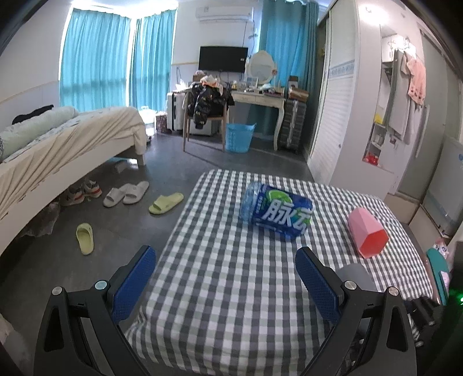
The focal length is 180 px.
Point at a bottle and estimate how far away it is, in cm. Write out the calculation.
Pixel: (267, 206)
Endpoints: (241, 198), (309, 220)
Span in the image = √((309 - 241)² + (220 - 198)²) = 71 px
Real span ≈ 11.1 cm
Distance from the camera = focal length × real span / span in the image = 180 × 11.1 / 71 = 28.1 cm
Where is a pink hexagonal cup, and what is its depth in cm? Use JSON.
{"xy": [370, 237], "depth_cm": 22.1}
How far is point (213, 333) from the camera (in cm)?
15.2
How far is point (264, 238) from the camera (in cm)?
28.0
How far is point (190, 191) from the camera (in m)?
1.303
